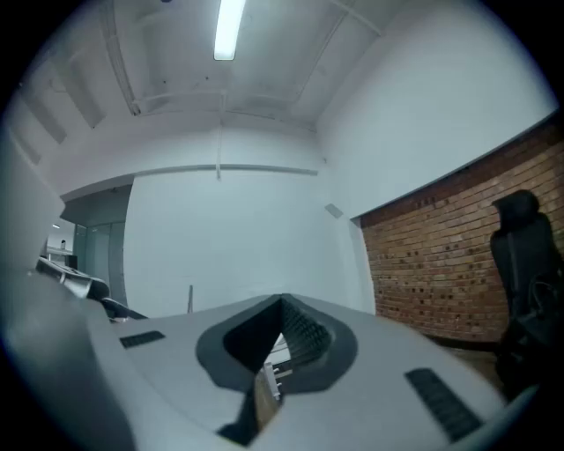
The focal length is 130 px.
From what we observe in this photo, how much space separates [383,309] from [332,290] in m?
0.66

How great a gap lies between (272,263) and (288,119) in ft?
6.92

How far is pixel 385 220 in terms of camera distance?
1187 millimetres

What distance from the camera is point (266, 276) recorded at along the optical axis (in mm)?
1182

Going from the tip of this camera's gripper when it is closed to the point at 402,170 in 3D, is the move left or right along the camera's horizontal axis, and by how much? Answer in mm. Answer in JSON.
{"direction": "right", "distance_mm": 1015}

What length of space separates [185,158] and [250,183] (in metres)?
0.77

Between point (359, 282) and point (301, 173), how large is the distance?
1.48 meters

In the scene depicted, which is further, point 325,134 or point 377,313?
point 325,134

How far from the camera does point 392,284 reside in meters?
1.09

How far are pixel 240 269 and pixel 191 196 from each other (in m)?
0.84

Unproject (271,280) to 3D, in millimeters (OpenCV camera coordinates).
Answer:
(-106, 496, 1185)

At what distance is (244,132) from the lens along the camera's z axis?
1456mm

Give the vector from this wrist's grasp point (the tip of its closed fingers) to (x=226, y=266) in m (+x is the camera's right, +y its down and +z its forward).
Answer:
(-0.486, 0.291, 0.984)

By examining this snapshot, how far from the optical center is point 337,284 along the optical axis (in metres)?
1.40

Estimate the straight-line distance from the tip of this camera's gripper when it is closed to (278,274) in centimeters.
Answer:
118.1

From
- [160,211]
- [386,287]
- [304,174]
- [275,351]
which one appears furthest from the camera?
[304,174]

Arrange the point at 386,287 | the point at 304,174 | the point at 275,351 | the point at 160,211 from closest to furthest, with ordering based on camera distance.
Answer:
the point at 275,351, the point at 160,211, the point at 386,287, the point at 304,174

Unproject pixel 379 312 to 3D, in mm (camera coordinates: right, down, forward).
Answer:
(1122, 996, 1203)

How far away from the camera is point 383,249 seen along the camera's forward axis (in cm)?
121.8

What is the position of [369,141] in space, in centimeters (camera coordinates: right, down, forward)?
(88.7, -88.4, 109.2)

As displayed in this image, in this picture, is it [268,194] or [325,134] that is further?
[325,134]

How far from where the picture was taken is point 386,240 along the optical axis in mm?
1186

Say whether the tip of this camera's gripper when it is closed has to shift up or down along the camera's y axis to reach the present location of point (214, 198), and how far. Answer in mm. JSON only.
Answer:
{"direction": "up", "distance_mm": 331}

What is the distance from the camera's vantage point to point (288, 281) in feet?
4.05

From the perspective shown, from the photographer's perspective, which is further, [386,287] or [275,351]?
[386,287]

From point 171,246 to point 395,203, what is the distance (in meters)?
2.11

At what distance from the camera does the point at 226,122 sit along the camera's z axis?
4.617 feet
